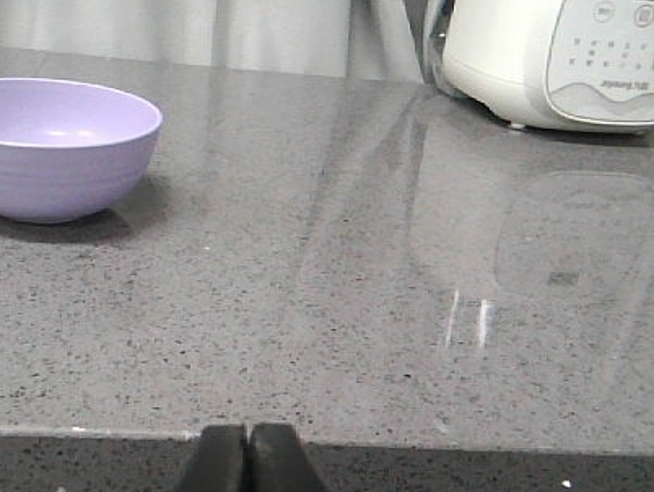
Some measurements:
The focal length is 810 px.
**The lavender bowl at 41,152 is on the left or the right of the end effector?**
left

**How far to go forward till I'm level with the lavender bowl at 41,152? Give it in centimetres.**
29.3

